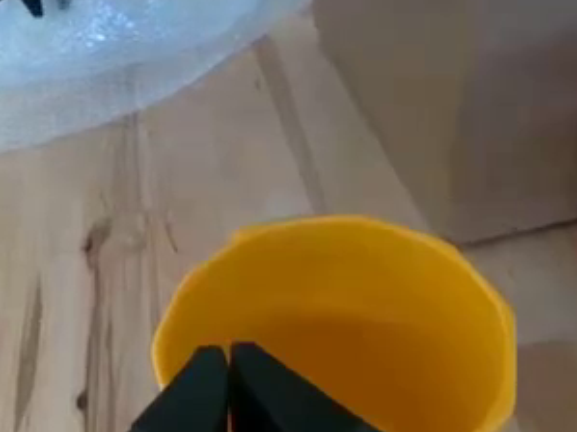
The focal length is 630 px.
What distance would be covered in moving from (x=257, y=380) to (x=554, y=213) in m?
0.269

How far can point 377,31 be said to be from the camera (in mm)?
360

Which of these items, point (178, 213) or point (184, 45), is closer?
point (178, 213)

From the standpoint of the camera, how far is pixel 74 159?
0.428m

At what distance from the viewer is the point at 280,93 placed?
0.460 metres

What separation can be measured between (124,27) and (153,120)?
0.158m

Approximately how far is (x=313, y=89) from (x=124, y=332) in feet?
0.770

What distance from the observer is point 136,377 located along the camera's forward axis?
281 mm

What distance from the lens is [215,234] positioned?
0.353 meters

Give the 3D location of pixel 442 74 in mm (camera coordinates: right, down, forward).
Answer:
(62, -58, 281)

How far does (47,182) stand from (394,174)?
224 millimetres

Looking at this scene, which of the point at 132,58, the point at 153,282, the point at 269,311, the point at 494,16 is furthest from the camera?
the point at 132,58

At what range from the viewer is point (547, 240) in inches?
12.78

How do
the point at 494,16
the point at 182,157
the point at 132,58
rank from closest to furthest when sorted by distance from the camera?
the point at 494,16 < the point at 182,157 < the point at 132,58

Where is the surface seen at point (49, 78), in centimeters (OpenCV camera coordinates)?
(-20.8, -12.1, 53.0)

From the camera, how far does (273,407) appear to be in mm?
78

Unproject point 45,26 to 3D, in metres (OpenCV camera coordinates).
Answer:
(-0.237, -0.187, 0.596)

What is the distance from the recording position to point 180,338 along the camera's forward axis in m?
0.165

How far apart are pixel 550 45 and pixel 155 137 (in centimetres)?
25.9

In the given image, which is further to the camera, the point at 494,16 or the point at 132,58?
the point at 132,58

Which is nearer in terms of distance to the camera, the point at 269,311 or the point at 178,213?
the point at 269,311

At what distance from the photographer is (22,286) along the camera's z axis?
334 millimetres

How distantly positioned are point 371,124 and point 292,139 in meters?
0.049
